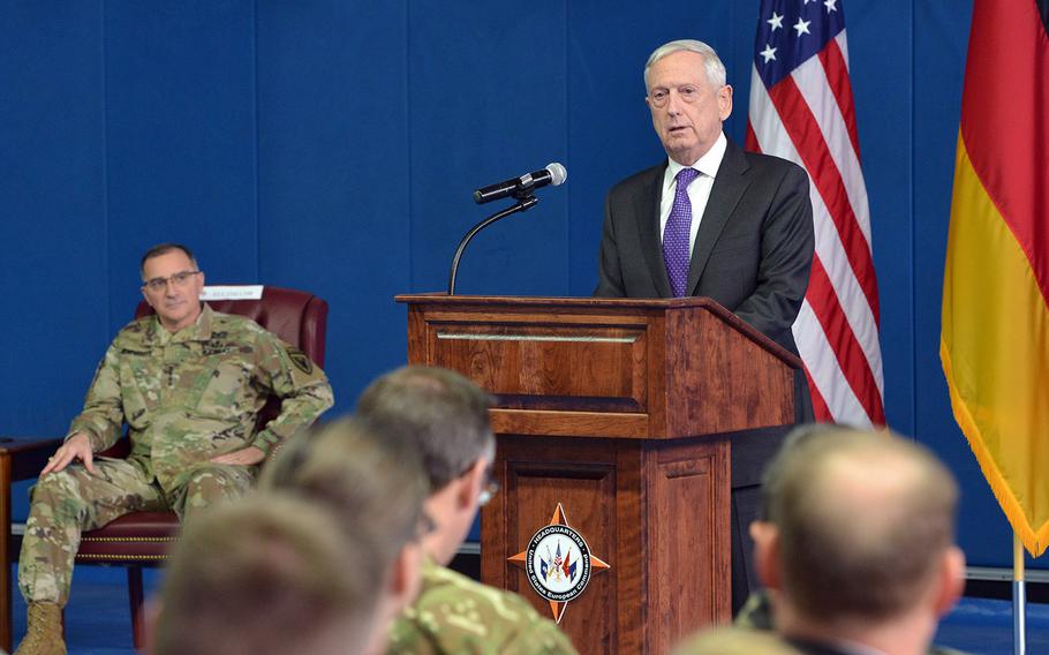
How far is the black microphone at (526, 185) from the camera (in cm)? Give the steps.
Edges: (476, 203), (567, 170)
Real size across the view: about 21.7 cm
Apparent size = sqrt((567 - 476)^2 + (203 - 170)^2) = 97 px
Focal length: about 3090 px
Distance = focal length * real size / apparent size = 3090 * 21.7 / 97 = 691.3 cm
